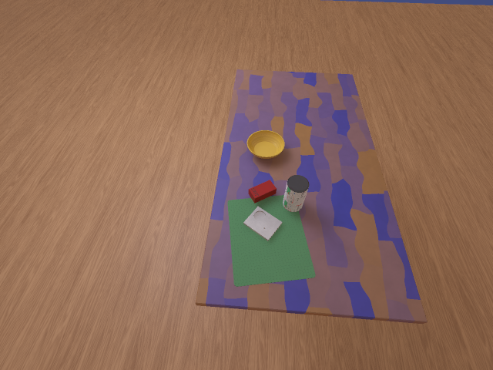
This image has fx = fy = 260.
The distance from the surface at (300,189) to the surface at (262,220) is 16.4 centimetres.
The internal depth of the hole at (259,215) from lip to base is 0.6 centimetres.
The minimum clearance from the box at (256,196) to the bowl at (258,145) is 9.9 centimetres.
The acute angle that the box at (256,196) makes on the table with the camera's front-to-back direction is 62 deg.
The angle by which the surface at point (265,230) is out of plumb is 90 deg.
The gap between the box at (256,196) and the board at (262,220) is 1.8 centimetres.
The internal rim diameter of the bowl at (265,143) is 13.8 centimetres.
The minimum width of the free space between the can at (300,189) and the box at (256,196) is 3.5 centimetres.
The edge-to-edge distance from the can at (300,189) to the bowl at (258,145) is 15.9 centimetres.
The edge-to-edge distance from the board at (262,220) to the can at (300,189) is 4.9 centimetres.
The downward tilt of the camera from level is 54 deg.
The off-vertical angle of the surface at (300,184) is 90 deg.
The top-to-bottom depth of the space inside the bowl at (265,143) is 3.4 centimetres.
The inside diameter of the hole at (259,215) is 3.9 centimetres.
